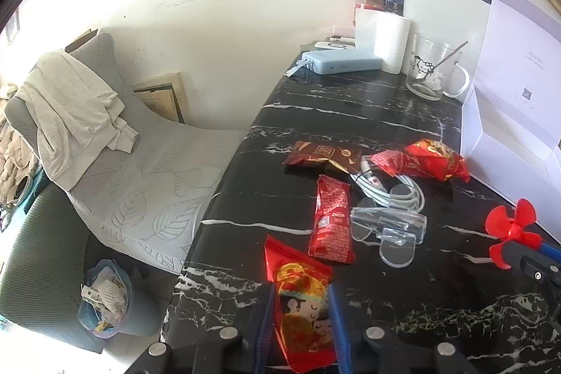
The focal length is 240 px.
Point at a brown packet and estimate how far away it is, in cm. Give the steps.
Pixel: (306, 153)
Endpoints: (291, 151), (359, 162)
Apparent span = sqrt((359 - 291)^2 + (162 - 151)^2) = 69 px
Real span: about 6.7 cm
Depth = focal length * real span / apparent span = 240 * 6.7 / 69 = 23.3 cm
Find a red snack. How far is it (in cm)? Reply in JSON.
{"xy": [330, 240], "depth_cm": 16.7}
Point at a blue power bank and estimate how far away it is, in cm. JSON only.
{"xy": [330, 60], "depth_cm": 33.9}
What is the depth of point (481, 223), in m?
0.195
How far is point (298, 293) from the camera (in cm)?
12.0
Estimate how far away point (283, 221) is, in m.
0.190
